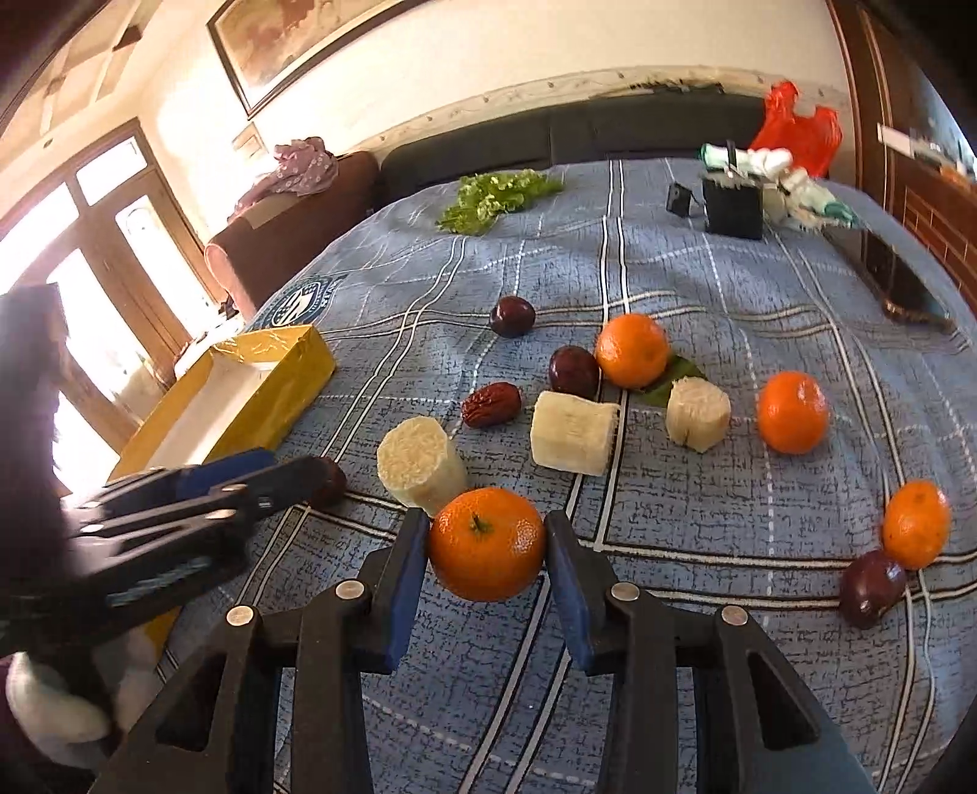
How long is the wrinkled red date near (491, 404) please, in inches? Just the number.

1.2

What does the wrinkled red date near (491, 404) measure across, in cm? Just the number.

2.1

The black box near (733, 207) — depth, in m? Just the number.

0.218

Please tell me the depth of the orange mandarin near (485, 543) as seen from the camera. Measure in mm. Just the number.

102

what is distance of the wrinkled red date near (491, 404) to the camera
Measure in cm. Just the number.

18.2

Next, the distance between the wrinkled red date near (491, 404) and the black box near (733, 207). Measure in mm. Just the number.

263

